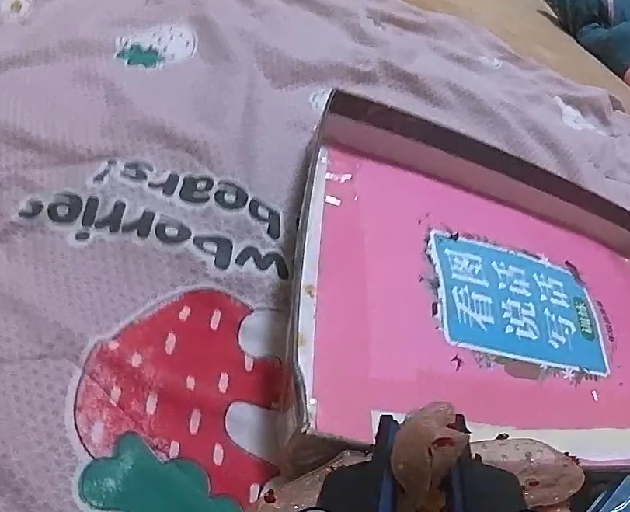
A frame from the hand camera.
Find the pink strawberry-print blanket and give the pixel.
x=32, y=211
Locate a beige spotted fabric scrunchie with one point.
x=419, y=451
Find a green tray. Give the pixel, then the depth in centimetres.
not in the image
What's the depth to the point at x=85, y=186, in centimetres?
22.0
Estimate how far the point at x=351, y=72 lies from the point at x=436, y=125 in the physical scene. [centimetres]
10.3
